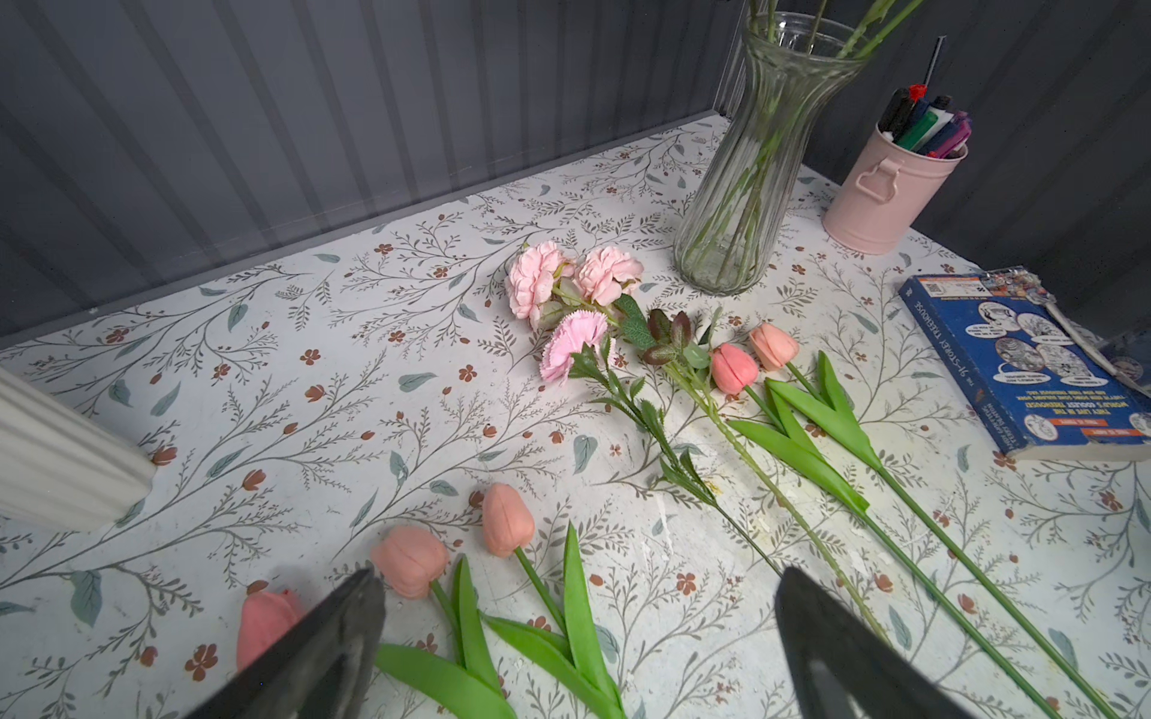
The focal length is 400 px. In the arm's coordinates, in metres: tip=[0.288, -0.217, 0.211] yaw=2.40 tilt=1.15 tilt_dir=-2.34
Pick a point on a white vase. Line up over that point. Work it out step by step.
White vase: pixel (102, 483)
Spot straight below the gripper: (560, 660)
Offset right in the picture ≈ -0.296 m
Offset up in the picture ≈ 0.086 m
Picture right, in the arm's axes = (cos(yaw), sin(yaw)) = (cos(2.40), sin(2.40)) = (-0.737, 0.675)
Picture up, in the arm's axes = (-sin(yaw), cos(yaw)) = (-0.675, -0.737)
Move = offset right × picture right + offset up × picture up = -0.296 × (-0.737, 0.675) + 0.086 × (-0.675, -0.737) = (0.160, -0.263) m
Target = tip + move = (0.288, -0.217) + (0.160, -0.263) = (0.448, -0.480) m
Length of the move = √(0.160² + (-0.263)²) = 0.308 m
Lined up already (within 0.02 m)? 0.308 ≥ 0.02, so no
